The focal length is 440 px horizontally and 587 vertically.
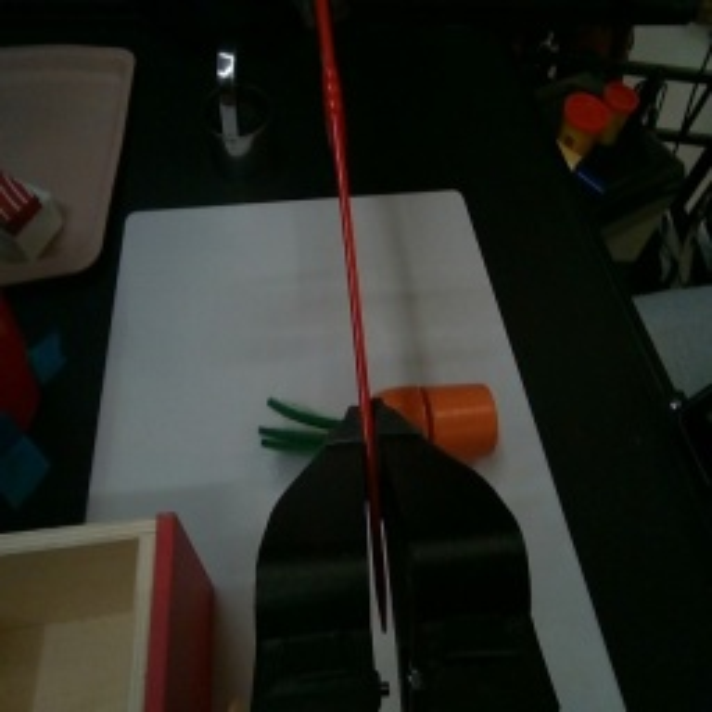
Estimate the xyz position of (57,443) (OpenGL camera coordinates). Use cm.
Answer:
(-17.8, -3.8, -25.6)

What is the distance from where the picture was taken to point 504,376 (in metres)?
0.298

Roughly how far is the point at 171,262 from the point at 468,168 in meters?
0.257

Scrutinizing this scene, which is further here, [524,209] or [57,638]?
[524,209]

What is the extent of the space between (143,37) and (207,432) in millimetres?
343

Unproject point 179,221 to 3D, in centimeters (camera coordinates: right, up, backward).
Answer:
(-13.7, 8.0, -33.3)

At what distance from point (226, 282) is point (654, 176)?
0.695 meters

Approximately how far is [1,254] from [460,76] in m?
0.415

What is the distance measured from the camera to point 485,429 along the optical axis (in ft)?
0.804

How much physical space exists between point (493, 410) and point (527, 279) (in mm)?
126

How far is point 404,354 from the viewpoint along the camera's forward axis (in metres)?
0.300

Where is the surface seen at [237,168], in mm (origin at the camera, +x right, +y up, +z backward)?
(-98, 118, -356)

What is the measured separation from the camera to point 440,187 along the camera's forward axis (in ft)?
1.227

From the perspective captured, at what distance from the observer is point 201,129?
1.251 ft

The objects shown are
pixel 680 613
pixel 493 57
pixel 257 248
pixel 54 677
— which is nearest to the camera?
pixel 54 677

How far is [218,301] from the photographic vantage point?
305 mm

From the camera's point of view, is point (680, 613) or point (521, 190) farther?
point (521, 190)

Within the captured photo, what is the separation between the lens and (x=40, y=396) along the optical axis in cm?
26.5

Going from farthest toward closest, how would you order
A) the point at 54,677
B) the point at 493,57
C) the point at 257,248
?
1. the point at 493,57
2. the point at 257,248
3. the point at 54,677

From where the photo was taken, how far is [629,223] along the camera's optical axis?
2.351 ft

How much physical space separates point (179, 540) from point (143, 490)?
0.343ft

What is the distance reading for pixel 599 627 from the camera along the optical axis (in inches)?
9.34

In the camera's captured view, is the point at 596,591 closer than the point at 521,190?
Yes
